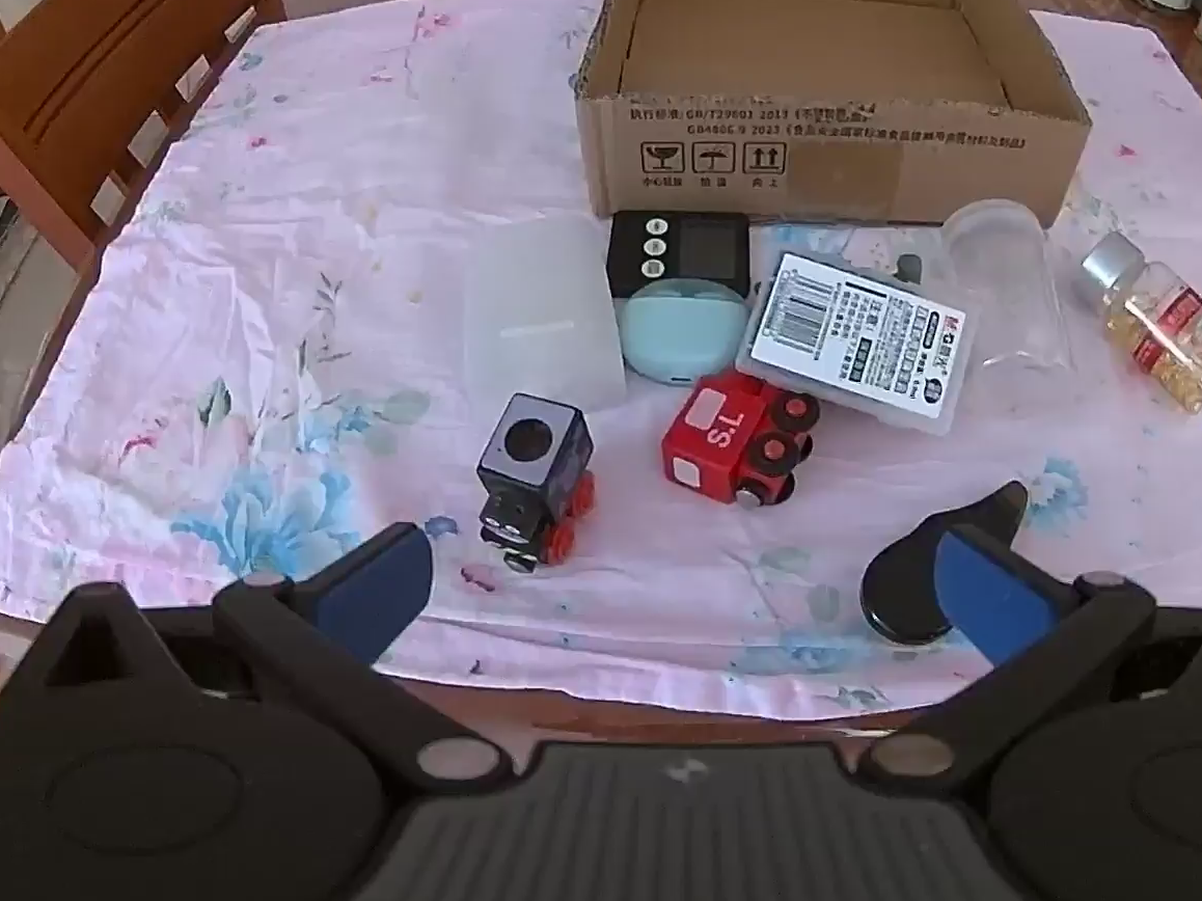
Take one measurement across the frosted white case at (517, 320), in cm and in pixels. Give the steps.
Real size ≈ 6.1 cm
Endpoints: (465, 329), (612, 306)
Size in the image = √((612 - 465)² + (329 - 306)²) = 149 px
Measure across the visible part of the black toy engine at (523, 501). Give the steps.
Real size ≈ 6.0 cm
Endpoints: (505, 559), (555, 402)
Size in the image = √((555 - 505)² + (559 - 402)²) = 165 px
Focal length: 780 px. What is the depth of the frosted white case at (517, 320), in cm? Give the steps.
Distance from the camera = focal length × real size / size in the image = 780 × 6.1 / 149 = 31.9 cm
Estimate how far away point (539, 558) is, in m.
0.267
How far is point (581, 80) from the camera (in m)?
0.345
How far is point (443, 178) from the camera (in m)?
0.414
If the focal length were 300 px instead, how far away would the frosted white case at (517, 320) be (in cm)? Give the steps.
Distance from the camera = focal length × real size / size in the image = 300 × 6.1 / 149 = 12.3 cm
